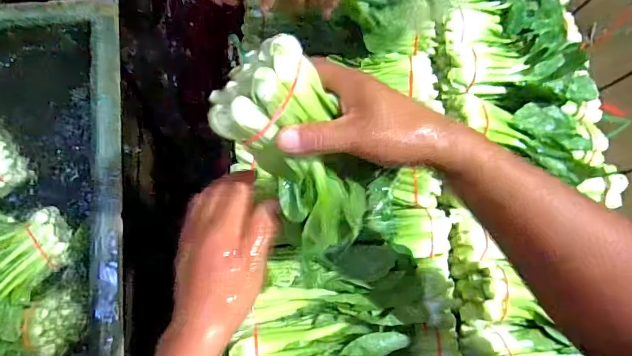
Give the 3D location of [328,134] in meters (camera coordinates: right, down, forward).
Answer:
(0.009, -0.034, 0.327)

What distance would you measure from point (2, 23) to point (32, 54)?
76 mm

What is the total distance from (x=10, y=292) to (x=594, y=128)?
35.39 inches

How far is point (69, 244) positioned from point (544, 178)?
1.927ft

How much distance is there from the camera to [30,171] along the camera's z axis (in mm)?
598

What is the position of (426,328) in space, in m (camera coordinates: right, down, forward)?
(0.126, 0.173, 0.489)

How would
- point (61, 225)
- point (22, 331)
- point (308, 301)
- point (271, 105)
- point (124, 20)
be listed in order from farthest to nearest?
point (124, 20) > point (61, 225) > point (22, 331) > point (308, 301) > point (271, 105)

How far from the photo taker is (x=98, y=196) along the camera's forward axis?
0.59 metres

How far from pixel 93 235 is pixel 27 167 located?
15.3cm

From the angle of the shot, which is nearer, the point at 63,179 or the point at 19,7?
the point at 63,179

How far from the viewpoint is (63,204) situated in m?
0.59

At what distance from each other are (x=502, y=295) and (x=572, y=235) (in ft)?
0.66

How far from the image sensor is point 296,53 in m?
0.32

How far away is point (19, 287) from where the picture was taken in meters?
0.54

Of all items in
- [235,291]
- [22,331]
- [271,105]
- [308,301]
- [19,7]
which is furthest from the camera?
[19,7]

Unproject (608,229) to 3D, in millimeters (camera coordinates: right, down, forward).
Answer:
(211, 38, 316)

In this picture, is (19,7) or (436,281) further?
(19,7)

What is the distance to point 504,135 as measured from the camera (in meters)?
0.58

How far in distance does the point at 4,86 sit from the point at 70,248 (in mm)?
283

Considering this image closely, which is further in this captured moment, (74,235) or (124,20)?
(124,20)

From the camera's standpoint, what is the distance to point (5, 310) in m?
0.53

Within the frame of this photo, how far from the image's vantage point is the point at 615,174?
2.139ft

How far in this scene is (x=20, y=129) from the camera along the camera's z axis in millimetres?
615
